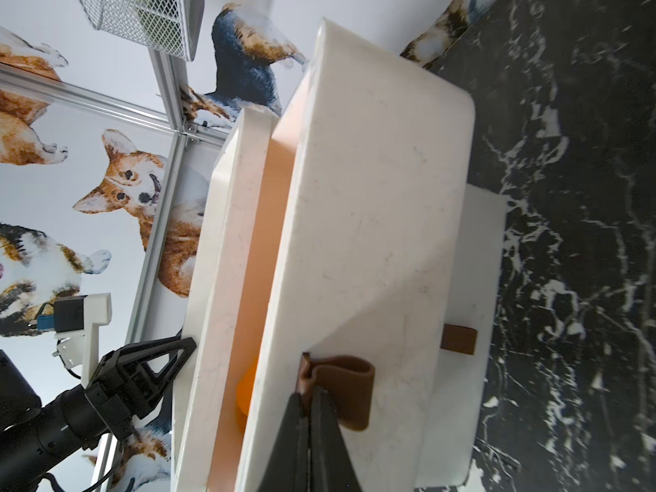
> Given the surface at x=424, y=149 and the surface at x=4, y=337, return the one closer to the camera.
the surface at x=424, y=149
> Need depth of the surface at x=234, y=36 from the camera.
17.8 in
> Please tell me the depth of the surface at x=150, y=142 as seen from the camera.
27.1 in
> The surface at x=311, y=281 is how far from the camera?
3.7 in
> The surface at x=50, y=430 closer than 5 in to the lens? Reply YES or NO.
NO
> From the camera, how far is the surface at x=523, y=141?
10.7 in
